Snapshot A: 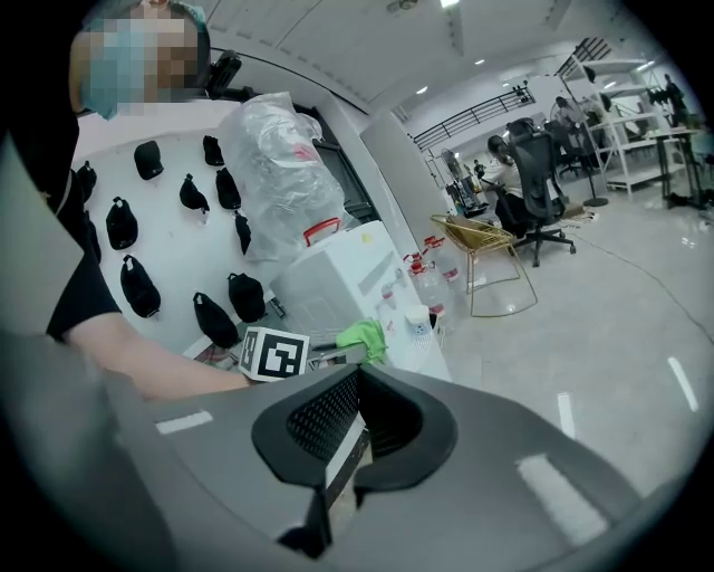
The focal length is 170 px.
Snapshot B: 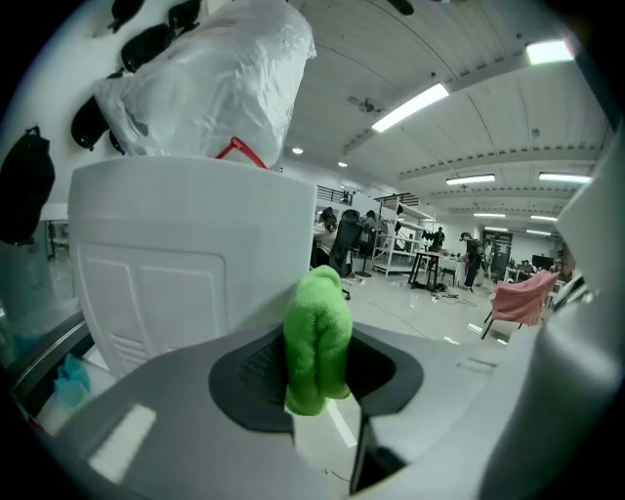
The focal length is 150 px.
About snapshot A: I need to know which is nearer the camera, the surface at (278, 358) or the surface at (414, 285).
Pretty sure it's the surface at (278, 358).
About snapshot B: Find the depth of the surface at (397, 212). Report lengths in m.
3.200 m or so.
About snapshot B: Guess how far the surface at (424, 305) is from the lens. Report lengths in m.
It's about 1.761 m away.
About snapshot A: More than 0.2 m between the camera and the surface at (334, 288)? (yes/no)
yes
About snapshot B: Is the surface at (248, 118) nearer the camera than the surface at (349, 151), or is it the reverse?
That would be the surface at (248, 118).
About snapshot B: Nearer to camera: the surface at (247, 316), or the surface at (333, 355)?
Should be the surface at (333, 355).
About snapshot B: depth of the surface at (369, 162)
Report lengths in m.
I'd estimate 3.439 m.
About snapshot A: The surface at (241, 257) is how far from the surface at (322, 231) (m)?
About 0.636 m.
